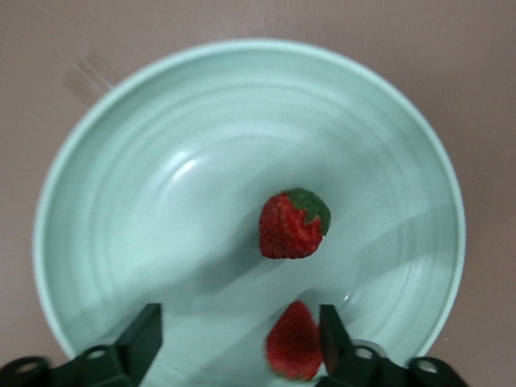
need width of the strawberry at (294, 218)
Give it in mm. 33mm
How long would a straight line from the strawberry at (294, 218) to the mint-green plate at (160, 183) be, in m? 0.07m
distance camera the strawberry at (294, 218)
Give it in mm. 141mm
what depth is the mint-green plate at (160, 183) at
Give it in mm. 152mm
